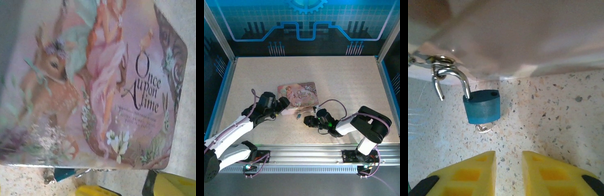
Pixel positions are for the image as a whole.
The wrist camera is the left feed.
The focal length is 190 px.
lateral move to align with the pink tin at <83, 81> (cm) ... 0.5 to the right
end effector to the pink tin at <83, 81> axial (cm) ... 6.7
gripper line to the pink tin at <83, 81>, vertical (wrist cam) (cm) ... 3.2 up
